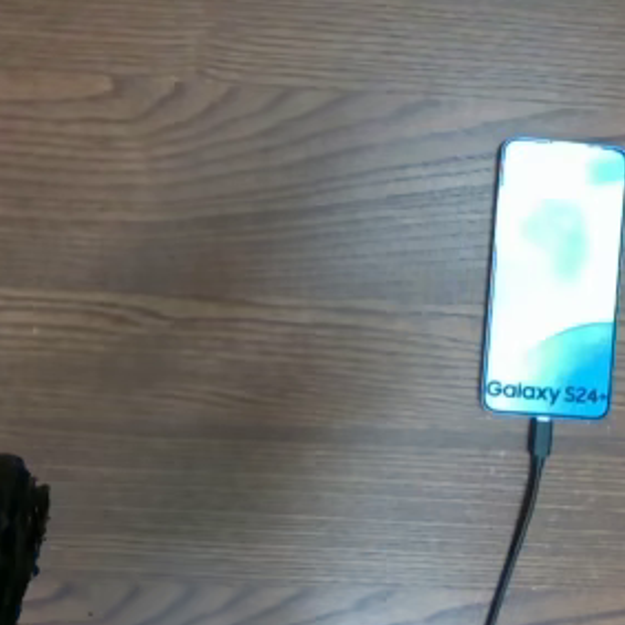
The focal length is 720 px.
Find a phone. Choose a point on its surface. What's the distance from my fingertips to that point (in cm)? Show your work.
Where the fingertips would meet: at (381, 498), depth ≈ 9.5 cm
Phone: at (559, 195), depth ≈ 41.3 cm
Forward = object depth − fingertip depth = 41.3 − 9.5 = 31.8 cm
Right of the fingertips ≈ 9.9 cm
Down from the fingertips ≈ -6.2 cm
Straight-line distance = √(forward² + right² + down²) = √(31.8² + 9.9² + (-6.2)²) = 33.9 cm
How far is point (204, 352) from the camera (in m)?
0.405
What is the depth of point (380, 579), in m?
0.409
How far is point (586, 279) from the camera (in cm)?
41.3
